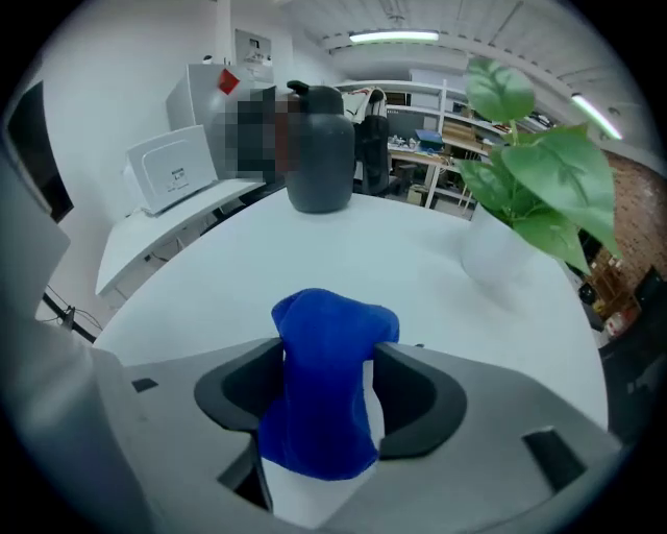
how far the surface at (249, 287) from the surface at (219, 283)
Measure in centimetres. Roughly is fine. Around 5 cm, point to point.
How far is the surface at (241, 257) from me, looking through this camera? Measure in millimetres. Depth: 210 mm.
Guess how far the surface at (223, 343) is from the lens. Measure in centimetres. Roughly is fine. It's 12 cm away.
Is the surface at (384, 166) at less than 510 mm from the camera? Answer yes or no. no
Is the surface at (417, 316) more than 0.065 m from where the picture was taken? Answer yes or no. yes
